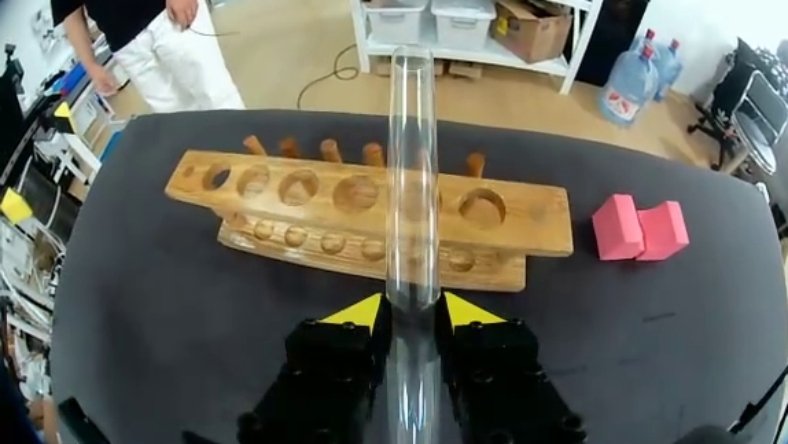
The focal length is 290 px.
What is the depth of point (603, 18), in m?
1.129
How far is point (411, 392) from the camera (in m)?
0.091
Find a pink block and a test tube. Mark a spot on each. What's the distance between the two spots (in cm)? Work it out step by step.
Pink block: at (618, 227), depth ≈ 18.2 cm
Test tube: at (413, 186), depth ≈ 10.3 cm
Difference across the image ≈ 15.4 cm
Depth difference = 18.2 − 10.3 = 7.9 cm
Straight-line distance = √(difference across the image² + depth difference²) = √(15.4² + 7.9²) = 17.3 cm
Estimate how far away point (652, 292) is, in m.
0.183
